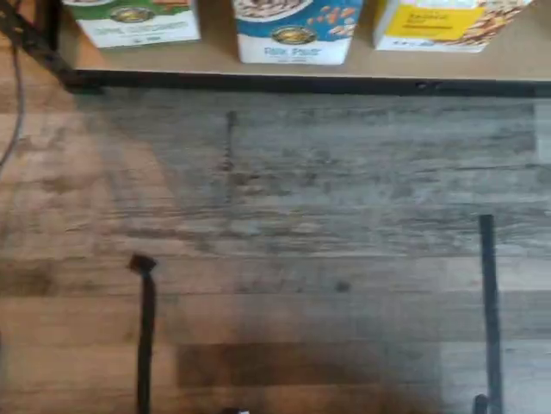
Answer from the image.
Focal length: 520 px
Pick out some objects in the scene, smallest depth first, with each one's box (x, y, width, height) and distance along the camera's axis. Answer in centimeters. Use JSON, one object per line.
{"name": "blue cereal box", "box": [232, 0, 131, 65], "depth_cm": 54.9}
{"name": "yellow cereal box", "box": [374, 0, 158, 53], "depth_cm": 56.6}
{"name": "green cereal box", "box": [63, 0, 137, 47], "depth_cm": 56.8}

